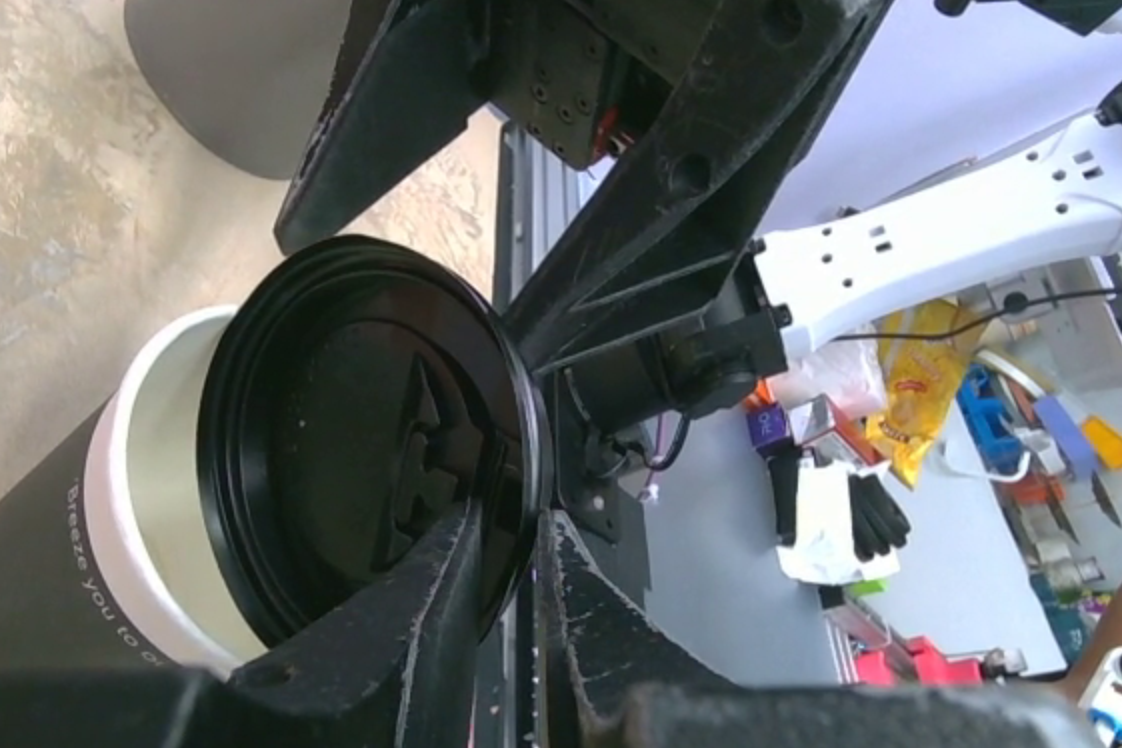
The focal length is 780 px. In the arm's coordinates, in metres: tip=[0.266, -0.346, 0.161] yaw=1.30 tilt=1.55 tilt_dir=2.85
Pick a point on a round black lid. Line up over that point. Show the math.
Round black lid: pixel (369, 439)
Where the gripper would land: (507, 522)
Offset right in the image: about -0.014 m
Offset up in the image: about 0.025 m
Image right, in the arm's axes = (cos(yaw), sin(yaw)) = (cos(1.30), sin(1.30)) = (0.267, 0.964)
Image up, in the arm's axes = (-sin(yaw), cos(yaw)) = (-0.964, 0.267)
Move = offset right * image right + offset up * image up = -0.014 * (0.267, 0.964) + 0.025 * (-0.964, 0.267) = (-0.028, -0.007) m
New position = tip + move = (0.266, -0.346) + (-0.028, -0.007) = (0.238, -0.353) m
Distance to move = sqrt((-0.028)^2 + (-0.007)^2) = 0.029 m
Already lined up (within 0.02 m)? 0.029 >= 0.02, so no
